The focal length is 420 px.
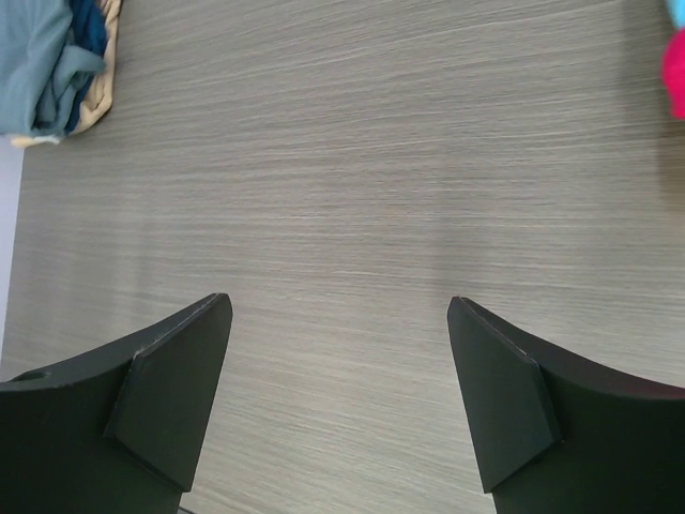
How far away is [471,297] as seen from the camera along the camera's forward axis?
13.52 inches

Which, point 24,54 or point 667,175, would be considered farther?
point 24,54

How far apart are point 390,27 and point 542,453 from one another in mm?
402

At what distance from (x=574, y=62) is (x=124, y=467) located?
0.377m

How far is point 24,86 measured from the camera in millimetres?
504

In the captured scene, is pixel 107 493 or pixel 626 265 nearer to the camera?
pixel 107 493

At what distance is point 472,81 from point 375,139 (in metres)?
0.097

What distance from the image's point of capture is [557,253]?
31.7cm

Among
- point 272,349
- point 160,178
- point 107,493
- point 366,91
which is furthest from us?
point 160,178

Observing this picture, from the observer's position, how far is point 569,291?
0.312m

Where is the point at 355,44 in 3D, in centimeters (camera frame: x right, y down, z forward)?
(1.1, -20.7, 40.7)

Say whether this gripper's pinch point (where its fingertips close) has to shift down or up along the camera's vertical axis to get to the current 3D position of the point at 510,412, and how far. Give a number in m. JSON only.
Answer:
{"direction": "down", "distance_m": 0.018}

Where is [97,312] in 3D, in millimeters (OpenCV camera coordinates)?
(-327, 74, 553)

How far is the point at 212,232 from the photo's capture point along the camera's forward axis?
1.550ft

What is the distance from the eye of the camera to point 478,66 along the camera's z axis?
0.353 meters

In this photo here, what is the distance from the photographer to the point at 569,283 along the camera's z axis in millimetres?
312

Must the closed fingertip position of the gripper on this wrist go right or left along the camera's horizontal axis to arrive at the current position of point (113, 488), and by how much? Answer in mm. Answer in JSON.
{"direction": "left", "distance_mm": 41}

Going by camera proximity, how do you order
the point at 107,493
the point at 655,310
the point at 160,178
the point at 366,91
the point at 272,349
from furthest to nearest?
the point at 160,178
the point at 272,349
the point at 366,91
the point at 655,310
the point at 107,493

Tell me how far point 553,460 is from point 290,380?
0.359m

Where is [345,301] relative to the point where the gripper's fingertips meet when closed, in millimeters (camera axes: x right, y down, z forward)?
(4, 24, 244)

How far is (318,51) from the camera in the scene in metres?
0.426

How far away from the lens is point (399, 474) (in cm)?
35.9

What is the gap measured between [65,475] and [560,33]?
15.64 inches

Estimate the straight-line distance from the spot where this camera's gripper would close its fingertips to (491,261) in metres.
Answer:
0.225

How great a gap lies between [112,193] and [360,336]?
0.398 m

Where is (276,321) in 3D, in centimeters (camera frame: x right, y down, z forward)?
(-6.8, 6.6, 42.6)

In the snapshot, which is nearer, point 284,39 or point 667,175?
point 667,175
